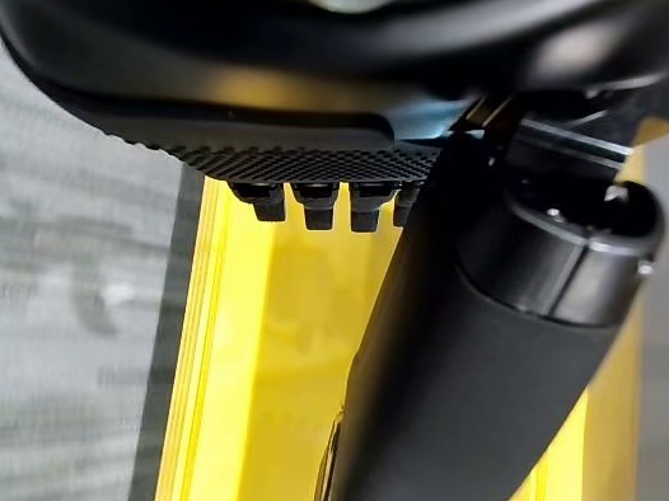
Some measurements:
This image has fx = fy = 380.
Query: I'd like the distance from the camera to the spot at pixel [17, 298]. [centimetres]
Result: Approximately 52.7 cm.
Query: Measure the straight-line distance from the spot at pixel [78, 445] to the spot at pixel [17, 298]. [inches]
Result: Approximately 9.1 in.
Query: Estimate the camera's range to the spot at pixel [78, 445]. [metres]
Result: Approximately 0.567 m.
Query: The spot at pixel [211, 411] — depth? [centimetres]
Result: Approximately 48.9 cm.
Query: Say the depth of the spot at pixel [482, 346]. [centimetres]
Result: Approximately 6.5 cm.
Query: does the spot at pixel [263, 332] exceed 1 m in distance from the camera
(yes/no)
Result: No.
